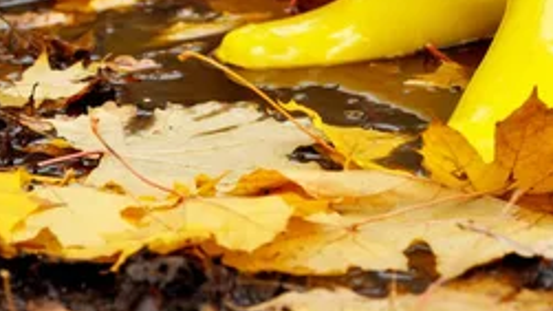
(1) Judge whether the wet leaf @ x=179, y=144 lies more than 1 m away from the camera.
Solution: yes
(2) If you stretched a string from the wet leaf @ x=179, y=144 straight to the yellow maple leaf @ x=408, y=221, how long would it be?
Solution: 0.17 m
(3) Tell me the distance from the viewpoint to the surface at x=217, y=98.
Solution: 1.45 m
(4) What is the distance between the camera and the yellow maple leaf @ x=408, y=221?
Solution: 1.25 m
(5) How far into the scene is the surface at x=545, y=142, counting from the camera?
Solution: 1.27 m
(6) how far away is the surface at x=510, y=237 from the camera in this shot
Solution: 1.22 m
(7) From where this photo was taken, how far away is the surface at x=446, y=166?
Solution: 1.28 m
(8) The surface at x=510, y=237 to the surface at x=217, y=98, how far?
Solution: 0.27 m
